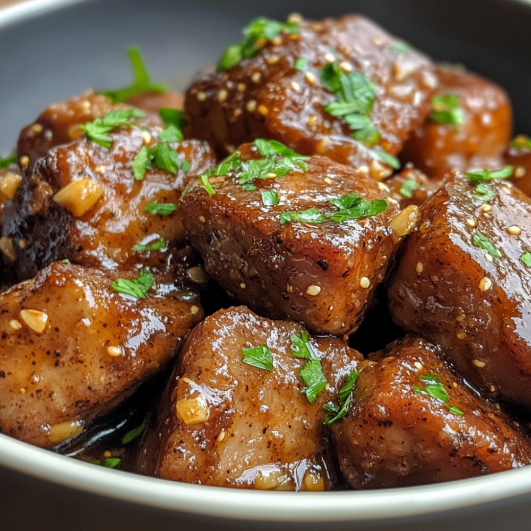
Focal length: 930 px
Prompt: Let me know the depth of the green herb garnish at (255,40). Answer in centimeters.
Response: 20.2 cm, roughly.

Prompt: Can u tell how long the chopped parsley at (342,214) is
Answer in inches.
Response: Best guess, 0.7 in.

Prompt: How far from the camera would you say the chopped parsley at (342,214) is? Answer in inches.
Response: Estimated at 6.3 in.

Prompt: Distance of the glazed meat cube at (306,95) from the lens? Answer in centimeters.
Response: It's about 18.9 cm away.

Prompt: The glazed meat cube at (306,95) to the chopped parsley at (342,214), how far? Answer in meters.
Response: ~0.038 m

